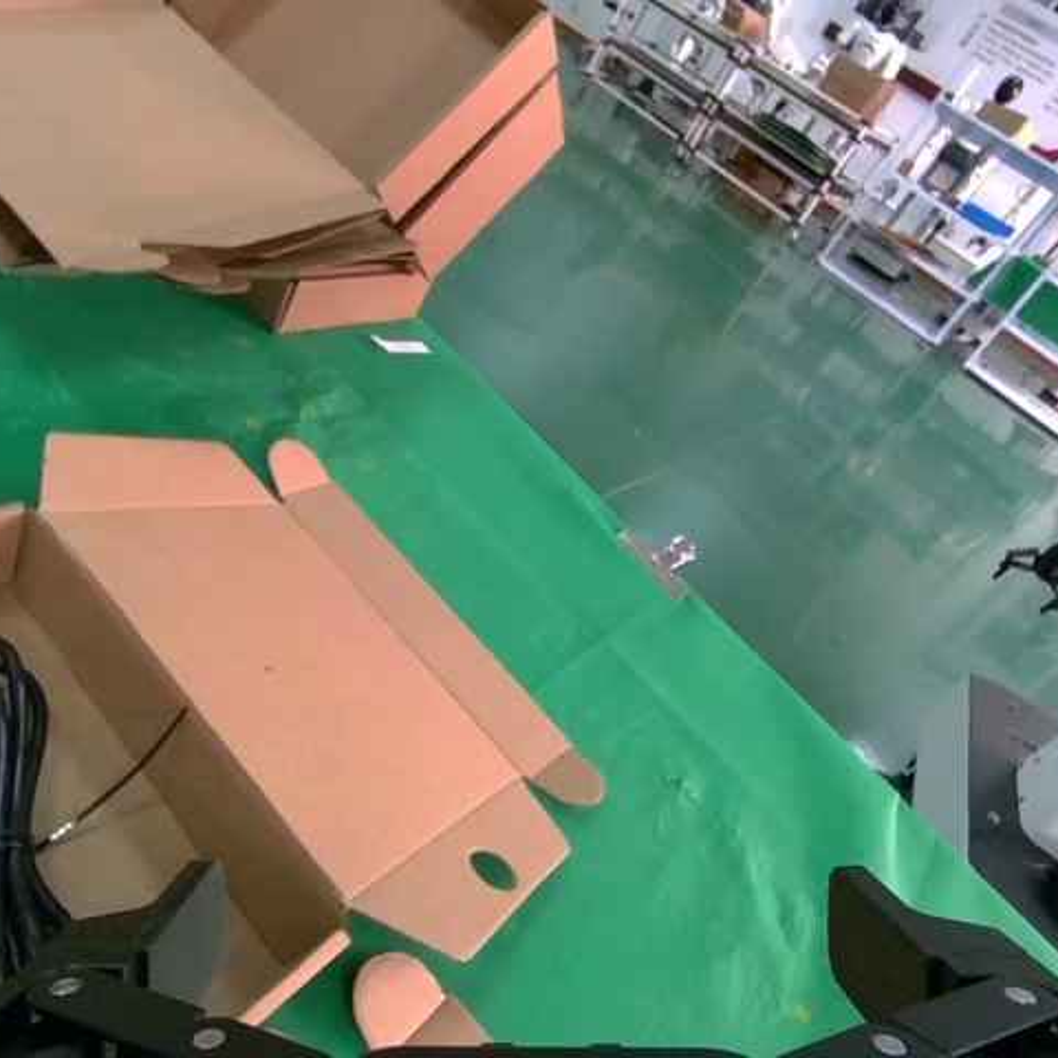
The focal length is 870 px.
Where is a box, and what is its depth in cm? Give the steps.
Position in the image: (849, 82)
Edges: (827, 66), (884, 104)
Size in pixels = √((884 - 827)² + (104 - 66)²) = 69 px
Physical size ≈ 39.2 cm
Depth = focal length · physical size / size in pixels = 870 · 39.2 / 69 = 494.3 cm
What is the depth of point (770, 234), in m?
5.33
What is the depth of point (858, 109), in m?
4.81
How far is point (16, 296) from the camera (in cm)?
59.0
